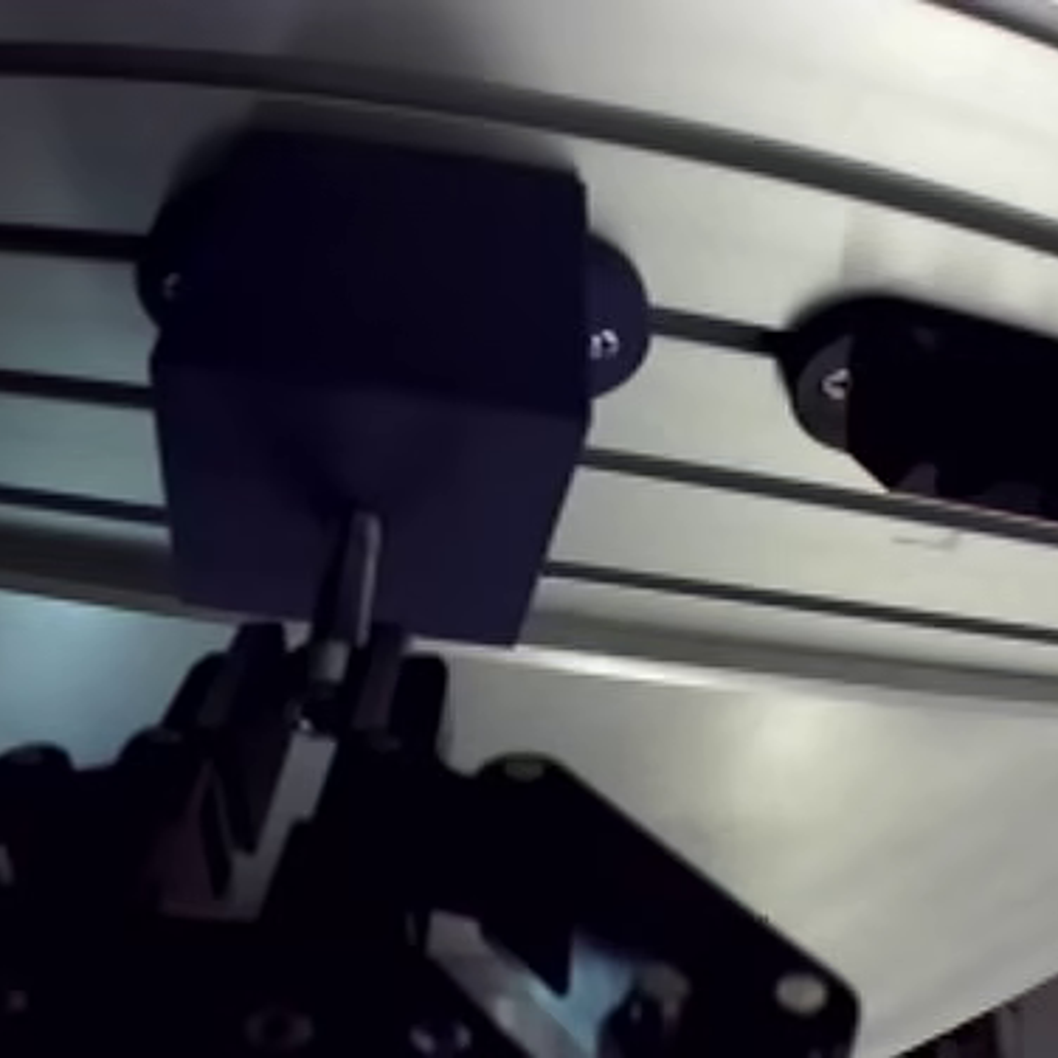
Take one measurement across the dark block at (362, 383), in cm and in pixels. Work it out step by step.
Real size ≈ 7.3 cm
Endpoints: (154, 358), (587, 412)
Apparent size = √((587 - 154)² + (412 - 358)²) = 436 px
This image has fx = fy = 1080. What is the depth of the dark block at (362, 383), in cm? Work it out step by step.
Depth = focal length · real size / apparent size = 1080 · 7.3 / 436 = 18.1 cm
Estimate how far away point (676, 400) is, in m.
0.272
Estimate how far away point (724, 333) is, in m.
0.259
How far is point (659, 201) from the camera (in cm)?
22.4
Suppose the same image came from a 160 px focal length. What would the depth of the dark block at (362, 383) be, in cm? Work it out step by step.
Depth = focal length · real size / apparent size = 160 · 7.3 / 436 = 2.7 cm
